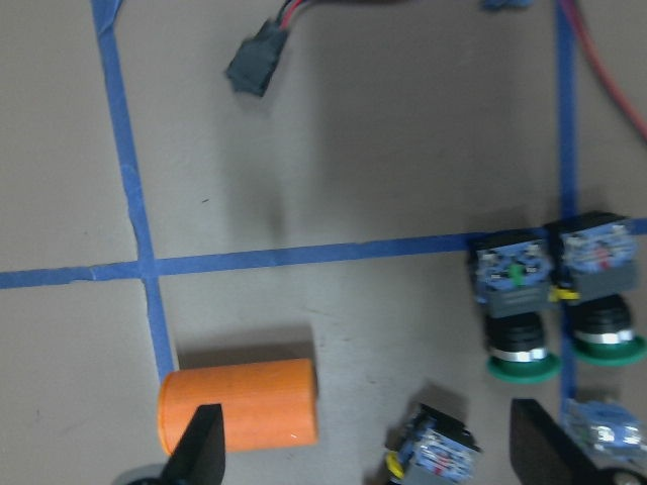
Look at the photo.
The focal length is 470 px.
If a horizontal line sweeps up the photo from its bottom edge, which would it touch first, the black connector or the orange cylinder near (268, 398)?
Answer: the orange cylinder
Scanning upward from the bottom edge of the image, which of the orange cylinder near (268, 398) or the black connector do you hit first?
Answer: the orange cylinder
